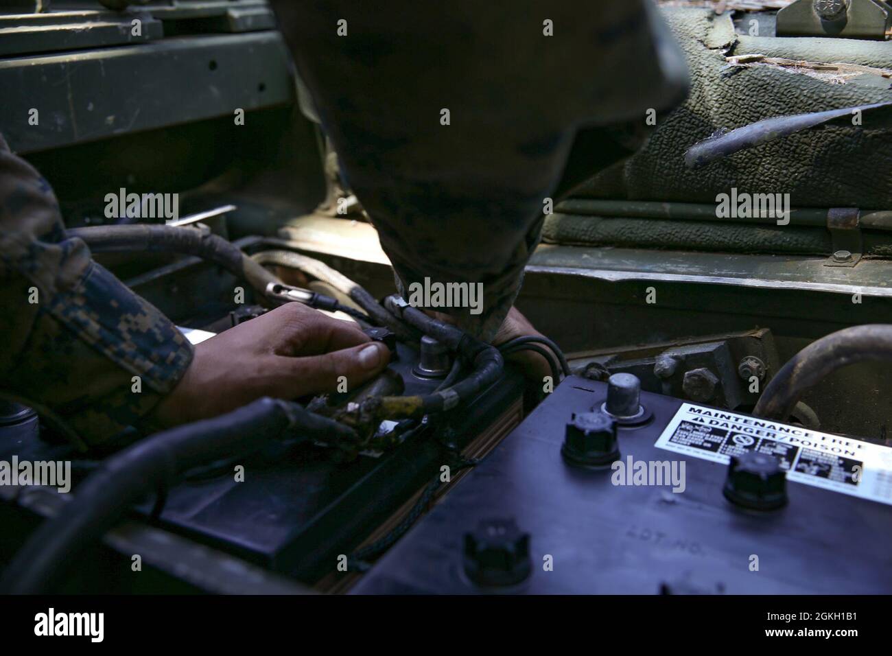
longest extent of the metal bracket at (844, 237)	0.060 m
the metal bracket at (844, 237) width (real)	0.030 m
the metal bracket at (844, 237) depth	1.291 m
